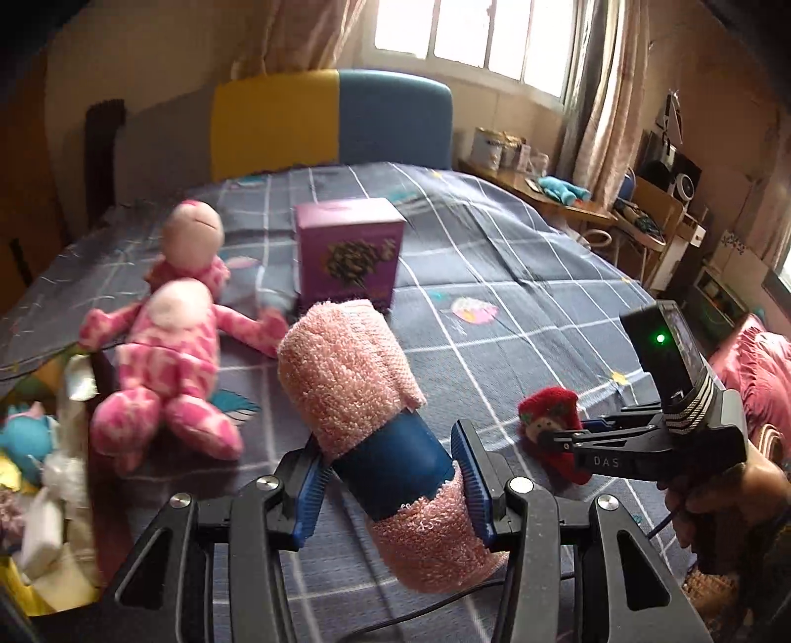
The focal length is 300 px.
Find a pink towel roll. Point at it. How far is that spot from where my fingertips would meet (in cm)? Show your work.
Where the fingertips would meet: pixel (392, 424), depth ≈ 13.1 cm
Pink towel roll: pixel (366, 410), depth ≈ 9.6 cm
Forward = object depth - fingertip depth = 9.6 - 13.1 = -3.5 cm
Right of the fingertips ≈ -0.8 cm
Down from the fingertips ≈ -1.4 cm
Total distance = √(forward² + right² + down²) = √((-3.5)² + (-0.8)² + (-1.4)²) = 3.9 cm
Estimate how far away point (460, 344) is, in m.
0.333
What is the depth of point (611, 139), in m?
0.947
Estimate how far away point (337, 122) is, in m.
0.693
